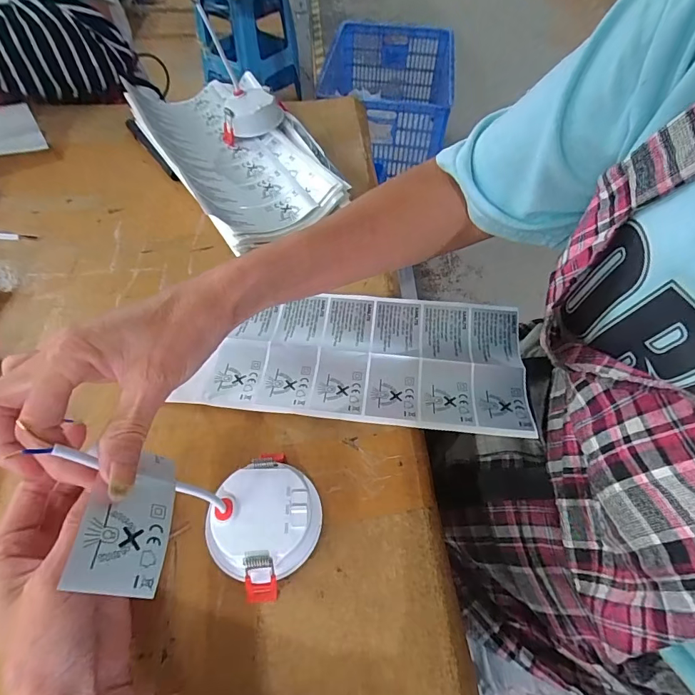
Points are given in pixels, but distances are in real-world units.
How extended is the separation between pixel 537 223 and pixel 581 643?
0.949 feet

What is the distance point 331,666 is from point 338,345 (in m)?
0.22

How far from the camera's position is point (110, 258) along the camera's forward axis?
415 millimetres

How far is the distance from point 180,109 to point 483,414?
0.55 meters

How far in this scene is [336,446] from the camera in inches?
12.04

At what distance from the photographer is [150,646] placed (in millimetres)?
239

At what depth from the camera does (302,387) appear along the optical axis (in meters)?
0.33

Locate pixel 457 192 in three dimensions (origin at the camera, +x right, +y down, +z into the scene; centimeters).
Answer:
(8.3, -11.7, 31.3)

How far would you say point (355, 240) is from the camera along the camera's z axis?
0.28 m

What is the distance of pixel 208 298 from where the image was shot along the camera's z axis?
0.23 meters

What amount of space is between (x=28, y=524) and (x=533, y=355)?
399 mm

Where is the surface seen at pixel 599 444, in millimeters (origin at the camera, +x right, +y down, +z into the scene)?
(133, 52, 221)

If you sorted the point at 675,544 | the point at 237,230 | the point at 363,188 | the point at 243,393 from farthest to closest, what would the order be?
the point at 363,188
the point at 237,230
the point at 243,393
the point at 675,544

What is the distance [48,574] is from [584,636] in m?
0.32

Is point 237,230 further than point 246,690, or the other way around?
point 237,230

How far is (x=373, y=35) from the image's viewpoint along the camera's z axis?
186.6cm

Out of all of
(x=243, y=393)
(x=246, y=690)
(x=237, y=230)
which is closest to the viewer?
(x=246, y=690)

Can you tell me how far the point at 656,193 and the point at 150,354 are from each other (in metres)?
0.26

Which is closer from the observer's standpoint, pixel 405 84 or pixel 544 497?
pixel 544 497

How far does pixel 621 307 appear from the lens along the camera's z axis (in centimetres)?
21.5

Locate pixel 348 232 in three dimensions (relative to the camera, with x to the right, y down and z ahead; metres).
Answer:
(0.001, -0.078, 0.281)

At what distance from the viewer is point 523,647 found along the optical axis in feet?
1.00

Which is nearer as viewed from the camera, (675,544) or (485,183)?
(675,544)
